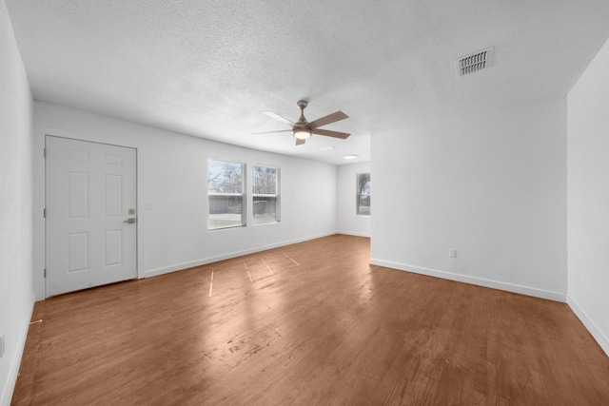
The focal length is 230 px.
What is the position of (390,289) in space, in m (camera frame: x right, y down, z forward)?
(1.21, 1.22, 3.24)

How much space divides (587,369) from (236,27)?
363 cm

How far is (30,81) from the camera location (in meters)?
2.42

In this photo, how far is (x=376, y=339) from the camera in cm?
208

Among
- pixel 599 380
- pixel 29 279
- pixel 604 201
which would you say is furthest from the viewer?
pixel 29 279

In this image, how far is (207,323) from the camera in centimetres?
238

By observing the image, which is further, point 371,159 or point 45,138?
point 371,159

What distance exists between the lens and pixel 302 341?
2.06 meters

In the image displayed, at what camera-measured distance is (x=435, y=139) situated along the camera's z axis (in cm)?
371

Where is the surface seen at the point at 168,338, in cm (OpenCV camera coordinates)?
(-124, 125, 211)

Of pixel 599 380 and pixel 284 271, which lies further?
pixel 284 271

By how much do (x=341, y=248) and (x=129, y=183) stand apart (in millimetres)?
4596

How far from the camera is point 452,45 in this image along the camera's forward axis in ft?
6.14

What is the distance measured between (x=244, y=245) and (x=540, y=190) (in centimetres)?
512

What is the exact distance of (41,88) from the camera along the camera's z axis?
2598 mm

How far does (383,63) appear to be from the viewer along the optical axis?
6.93 ft

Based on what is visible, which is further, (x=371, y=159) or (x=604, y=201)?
(x=371, y=159)

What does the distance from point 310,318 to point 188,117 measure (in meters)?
3.23

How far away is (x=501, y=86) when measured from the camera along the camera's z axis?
254 cm

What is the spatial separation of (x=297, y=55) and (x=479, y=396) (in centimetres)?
284

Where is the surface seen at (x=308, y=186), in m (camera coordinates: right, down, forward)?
(0.13, -0.50, 7.12)

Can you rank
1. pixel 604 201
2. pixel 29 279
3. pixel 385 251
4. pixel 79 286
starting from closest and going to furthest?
pixel 604 201
pixel 29 279
pixel 79 286
pixel 385 251

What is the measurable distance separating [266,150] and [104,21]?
408 cm
